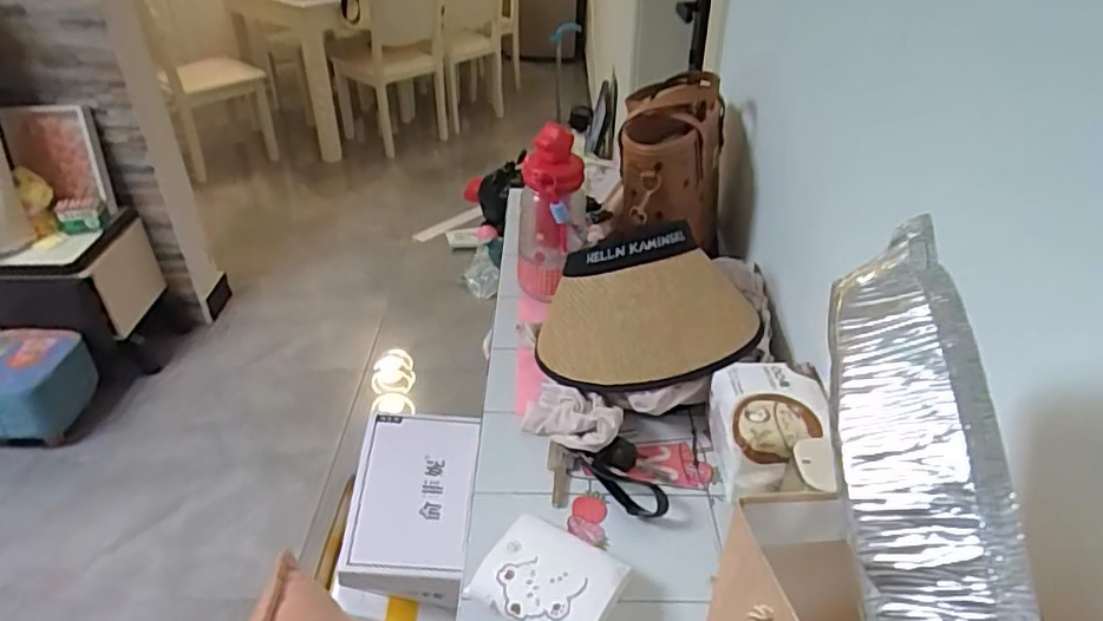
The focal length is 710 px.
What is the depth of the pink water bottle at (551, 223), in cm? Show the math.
Opposite edges: (556, 123), (549, 302)
True size ~ 20.1 cm
Apparent size = sqrt((556 - 549)**2 + (302 - 123)**2) = 179 px
Depth = focal length * true size / apparent size = 710 * 20.1 / 179 = 79.7 cm
